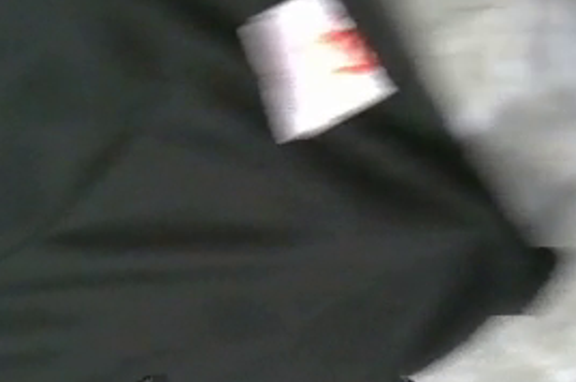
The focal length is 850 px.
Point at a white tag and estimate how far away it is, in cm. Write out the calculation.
Position in the image: (317, 63)
Endpoints: (280, 3), (341, 123)
Apparent size = sqrt((341 - 280)**2 + (123 - 3)**2) = 135 px
Real size ~ 3.4 cm
Distance = focal length * real size / apparent size = 850 * 3.4 / 135 = 21.4 cm
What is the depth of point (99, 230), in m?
0.249
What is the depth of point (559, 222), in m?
0.223
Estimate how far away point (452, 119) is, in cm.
21.7
